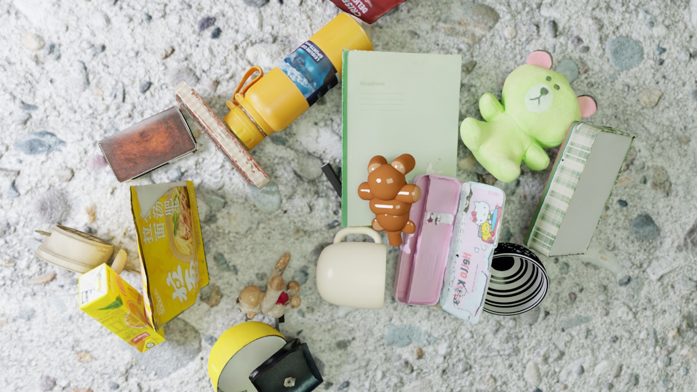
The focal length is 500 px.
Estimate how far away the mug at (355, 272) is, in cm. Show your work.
Edges: (351, 227), (351, 308)
Actual span parallel to the image plane ~ 11.9 cm
Span in pixels = 308 - 227 = 81 px
Depth = focal length * actual span / span in pixels = 500 * 11.9 / 81 = 73.5 cm
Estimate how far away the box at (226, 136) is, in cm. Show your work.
Edges: (176, 86), (265, 186)
Actual span parallel to the image plane ~ 19.0 cm
Span in pixels = sqrt((265 - 176)**2 + (186 - 86)**2) = 134 px
Depth = focal length * actual span / span in pixels = 500 * 19.0 / 134 = 70.9 cm
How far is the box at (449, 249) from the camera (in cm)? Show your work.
Edges: (475, 182), (446, 312)
Actual span parallel to the image plane ~ 19.7 cm
Span in pixels = sqrt((475 - 446)**2 + (312 - 182)**2) = 133 px
Depth = focal length * actual span / span in pixels = 500 * 19.7 / 133 = 74.1 cm
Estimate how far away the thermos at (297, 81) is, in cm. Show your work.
Edges: (230, 129), (357, 21)
Actual span parallel to the image plane ~ 24.3 cm
Span in pixels = sqrt((357 - 230)**2 + (129 - 21)**2) = 167 px
Depth = focal length * actual span / span in pixels = 500 * 24.3 / 167 = 72.8 cm
